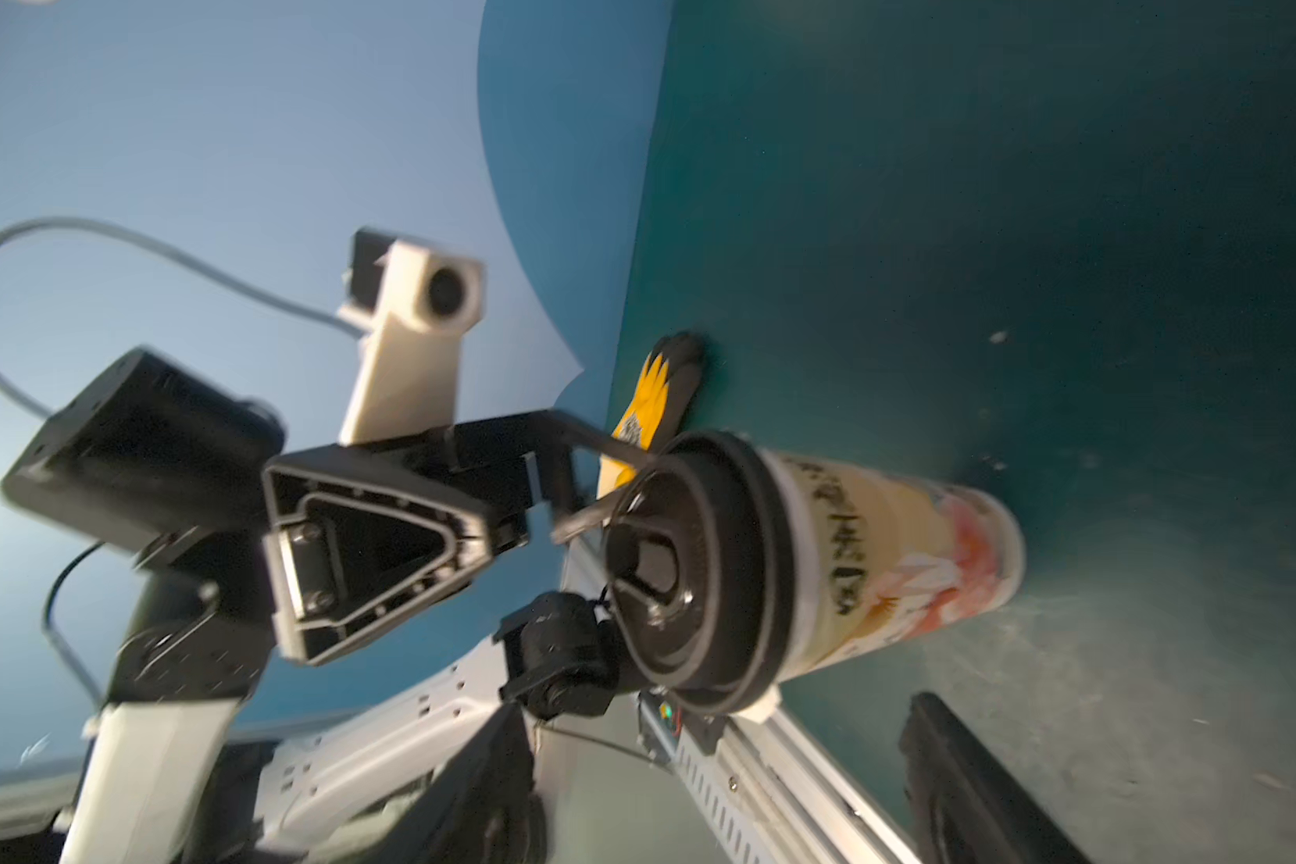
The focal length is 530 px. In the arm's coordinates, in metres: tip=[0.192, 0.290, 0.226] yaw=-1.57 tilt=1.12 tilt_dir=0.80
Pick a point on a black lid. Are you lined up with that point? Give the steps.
Black lid: pixel (695, 535)
Spot straight below the gripper: (1148, 655)
Gap right in the picture ≈ -0.053 m
Gap up in the picture ≈ 0.040 m
Picture right, in the arm's axes = (cos(yaw), sin(yaw)) = (cos(-1.57), sin(-1.57)) = (0.001, -1.000)
Picture up, in the arm's axes = (-sin(yaw), cos(yaw)) = (1.000, 0.001)
Move = gap right × picture right + gap up × picture up = -0.053 × (0.001, -1.000) + 0.040 × (1.000, 0.001) = (0.040, 0.053) m
New position = tip + move = (0.192, 0.290) + (0.040, 0.053) = (0.232, 0.343) m
Length of the move = √(0.040² + 0.053²) = 0.066 m
Lined up (within 0.02 m)? 0.066 ≥ 0.02, so no
